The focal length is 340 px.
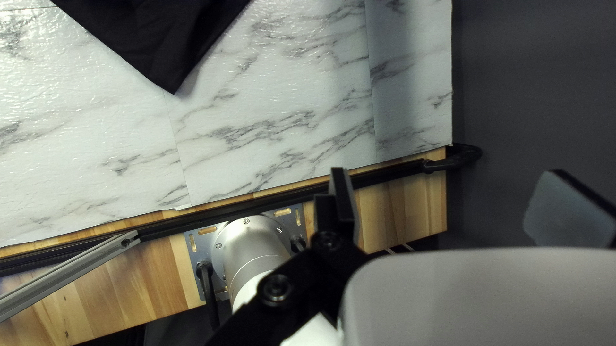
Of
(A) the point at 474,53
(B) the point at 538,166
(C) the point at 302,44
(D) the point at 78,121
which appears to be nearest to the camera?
(D) the point at 78,121

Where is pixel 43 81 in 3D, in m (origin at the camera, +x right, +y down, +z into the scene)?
(-0.305, -0.112, 0.404)

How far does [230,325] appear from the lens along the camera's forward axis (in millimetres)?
89

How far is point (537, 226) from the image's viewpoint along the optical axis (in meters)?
0.143

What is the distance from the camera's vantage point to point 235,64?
1.527 ft

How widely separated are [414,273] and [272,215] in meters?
0.465

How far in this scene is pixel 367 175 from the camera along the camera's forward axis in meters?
0.566

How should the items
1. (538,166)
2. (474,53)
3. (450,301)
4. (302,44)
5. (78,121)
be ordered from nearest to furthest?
(450,301) → (78,121) → (302,44) → (538,166) → (474,53)

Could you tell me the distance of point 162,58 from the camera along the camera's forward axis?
0.424m

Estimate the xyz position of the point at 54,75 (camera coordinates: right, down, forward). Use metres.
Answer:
(-0.293, -0.119, 0.406)

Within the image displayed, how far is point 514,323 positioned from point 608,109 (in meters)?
0.512

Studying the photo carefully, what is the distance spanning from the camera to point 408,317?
0.067 meters

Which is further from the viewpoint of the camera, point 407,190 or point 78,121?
point 407,190

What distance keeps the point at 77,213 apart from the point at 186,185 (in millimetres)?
143

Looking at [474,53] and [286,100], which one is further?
[474,53]

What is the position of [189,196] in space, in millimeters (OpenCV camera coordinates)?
(-157, 31, 489)

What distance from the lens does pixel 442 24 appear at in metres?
0.546

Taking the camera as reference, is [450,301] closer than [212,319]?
Yes

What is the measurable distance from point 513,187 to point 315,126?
363 millimetres

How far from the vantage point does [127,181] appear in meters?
0.458

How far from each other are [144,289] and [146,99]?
0.282 meters

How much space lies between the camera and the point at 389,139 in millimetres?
567

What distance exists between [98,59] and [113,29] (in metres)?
0.041
